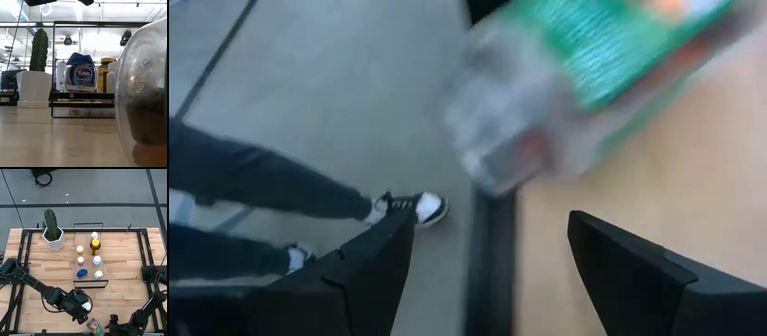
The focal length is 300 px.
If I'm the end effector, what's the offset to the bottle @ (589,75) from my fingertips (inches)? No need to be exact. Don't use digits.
right one inch, up two inches, back one inch

